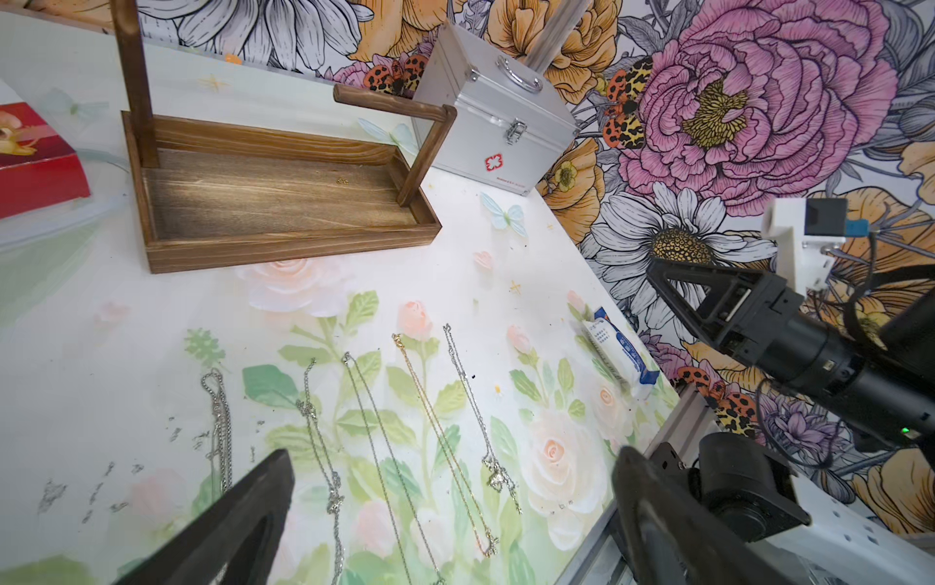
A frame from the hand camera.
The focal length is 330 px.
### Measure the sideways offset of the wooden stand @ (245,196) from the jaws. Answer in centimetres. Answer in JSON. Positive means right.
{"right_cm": -23.3}

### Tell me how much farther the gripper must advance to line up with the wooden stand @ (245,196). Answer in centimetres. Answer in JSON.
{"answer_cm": 29.9}

